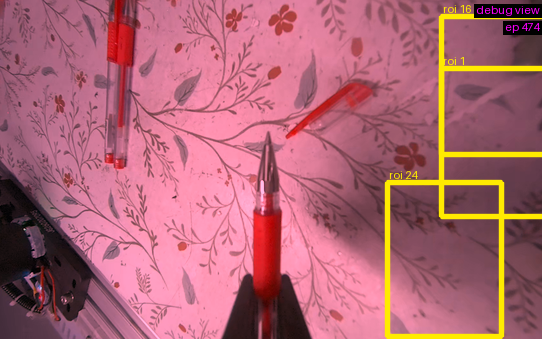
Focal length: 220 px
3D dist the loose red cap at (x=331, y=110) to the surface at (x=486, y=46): 72 millimeters
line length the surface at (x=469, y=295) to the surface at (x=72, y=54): 359 millimeters
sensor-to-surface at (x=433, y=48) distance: 106 millimeters
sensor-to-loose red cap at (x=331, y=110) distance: 125 millimeters
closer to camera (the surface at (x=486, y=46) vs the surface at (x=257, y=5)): the surface at (x=486, y=46)
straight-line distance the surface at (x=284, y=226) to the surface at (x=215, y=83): 106 millimeters
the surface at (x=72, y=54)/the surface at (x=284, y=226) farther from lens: the surface at (x=72, y=54)
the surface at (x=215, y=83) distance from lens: 155 millimeters
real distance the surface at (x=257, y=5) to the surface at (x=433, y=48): 104 millimeters
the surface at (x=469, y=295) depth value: 111 millimeters
